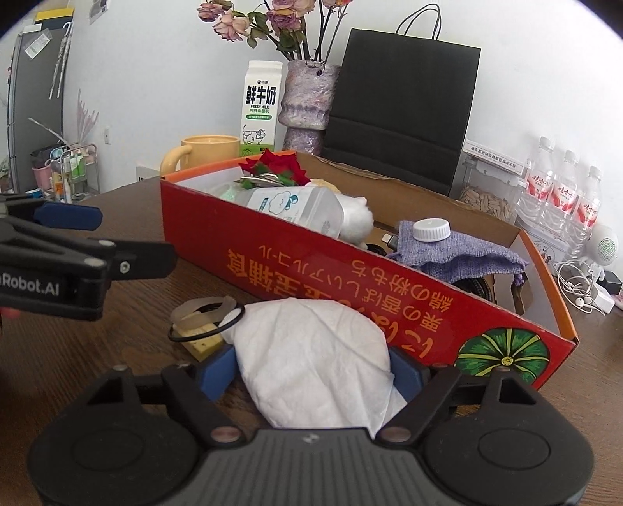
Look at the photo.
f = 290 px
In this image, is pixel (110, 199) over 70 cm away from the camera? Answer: no
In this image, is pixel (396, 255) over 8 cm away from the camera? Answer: yes
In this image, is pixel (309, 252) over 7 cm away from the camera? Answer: yes
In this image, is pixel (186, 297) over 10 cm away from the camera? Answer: yes
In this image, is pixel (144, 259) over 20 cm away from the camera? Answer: no
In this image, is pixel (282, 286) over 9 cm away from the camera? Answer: yes
